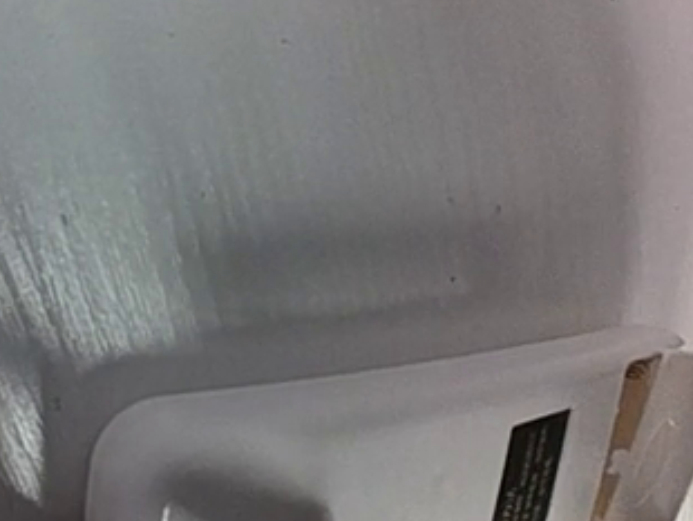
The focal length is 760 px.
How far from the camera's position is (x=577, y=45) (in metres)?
0.144

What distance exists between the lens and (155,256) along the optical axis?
9.5 centimetres

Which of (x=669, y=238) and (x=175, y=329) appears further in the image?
(x=669, y=238)

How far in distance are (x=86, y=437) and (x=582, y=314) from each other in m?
0.108

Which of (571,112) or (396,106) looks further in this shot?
(571,112)

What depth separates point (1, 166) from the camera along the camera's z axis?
80 mm

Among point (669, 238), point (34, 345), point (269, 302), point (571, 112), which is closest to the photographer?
point (34, 345)

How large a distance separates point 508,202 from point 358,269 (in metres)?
0.036

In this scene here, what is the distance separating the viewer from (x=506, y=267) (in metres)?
0.140

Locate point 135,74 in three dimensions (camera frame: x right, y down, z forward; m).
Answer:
(-0.026, -0.023, 0.089)

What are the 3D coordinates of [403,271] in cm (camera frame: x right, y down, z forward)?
(0.9, 0.2, 12.3)

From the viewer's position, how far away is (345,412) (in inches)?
3.92

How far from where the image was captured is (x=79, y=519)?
0.312 ft

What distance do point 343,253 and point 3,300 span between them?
0.051m

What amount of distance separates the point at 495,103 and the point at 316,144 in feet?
0.130

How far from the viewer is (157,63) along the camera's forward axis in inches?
3.56

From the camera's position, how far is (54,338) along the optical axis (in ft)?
0.291

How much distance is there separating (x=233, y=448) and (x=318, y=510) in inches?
0.67

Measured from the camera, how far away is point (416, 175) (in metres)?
0.122

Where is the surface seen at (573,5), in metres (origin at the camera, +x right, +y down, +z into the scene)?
(0.046, -0.049, 0.142)

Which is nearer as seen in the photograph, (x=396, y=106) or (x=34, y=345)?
(x=34, y=345)

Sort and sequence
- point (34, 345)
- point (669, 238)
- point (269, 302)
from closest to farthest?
point (34, 345), point (269, 302), point (669, 238)

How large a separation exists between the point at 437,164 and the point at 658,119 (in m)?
0.077
